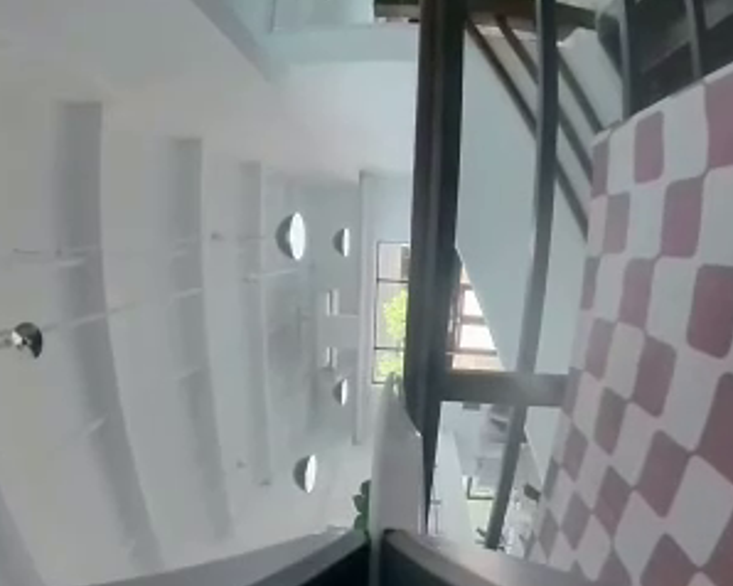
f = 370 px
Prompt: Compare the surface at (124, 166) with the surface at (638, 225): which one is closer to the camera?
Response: surface at (638, 225)

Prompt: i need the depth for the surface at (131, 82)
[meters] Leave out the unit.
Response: 2.69

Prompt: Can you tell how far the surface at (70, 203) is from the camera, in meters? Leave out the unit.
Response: 2.88

